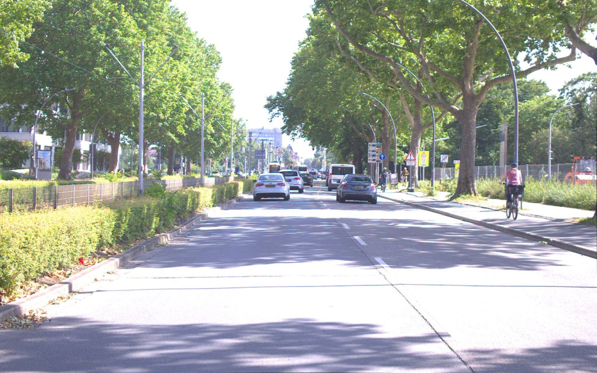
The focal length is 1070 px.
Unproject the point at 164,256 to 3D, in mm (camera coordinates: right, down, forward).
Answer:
(-2457, 1364, 19740)

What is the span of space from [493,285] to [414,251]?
18.9 ft

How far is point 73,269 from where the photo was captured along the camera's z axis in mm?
14392

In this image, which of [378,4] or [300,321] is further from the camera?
[378,4]

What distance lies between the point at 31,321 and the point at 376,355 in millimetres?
3865

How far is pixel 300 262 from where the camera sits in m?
18.0

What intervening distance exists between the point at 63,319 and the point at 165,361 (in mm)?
2840

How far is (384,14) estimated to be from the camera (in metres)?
49.9

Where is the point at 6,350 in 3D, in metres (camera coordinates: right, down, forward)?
(-2.47, 1.42, 9.05)

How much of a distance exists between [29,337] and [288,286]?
16.6 ft

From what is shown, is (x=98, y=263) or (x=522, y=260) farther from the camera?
(x=522, y=260)

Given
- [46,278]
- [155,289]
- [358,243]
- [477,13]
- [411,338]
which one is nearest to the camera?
[411,338]

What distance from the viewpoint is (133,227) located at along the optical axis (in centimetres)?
1935

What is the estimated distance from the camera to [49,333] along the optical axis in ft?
33.6

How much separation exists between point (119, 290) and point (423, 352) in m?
5.98

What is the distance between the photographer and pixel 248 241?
23.3 metres

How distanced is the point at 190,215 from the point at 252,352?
2110cm

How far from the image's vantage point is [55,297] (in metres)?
12.2

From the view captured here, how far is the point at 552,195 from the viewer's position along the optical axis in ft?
164

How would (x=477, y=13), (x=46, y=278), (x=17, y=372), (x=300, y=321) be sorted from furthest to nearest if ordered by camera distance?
(x=477, y=13) > (x=46, y=278) > (x=300, y=321) > (x=17, y=372)

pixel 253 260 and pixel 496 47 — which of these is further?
pixel 496 47

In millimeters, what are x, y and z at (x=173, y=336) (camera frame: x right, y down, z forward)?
(-1152, 1428, 9944)

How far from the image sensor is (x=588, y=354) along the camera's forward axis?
30.1ft
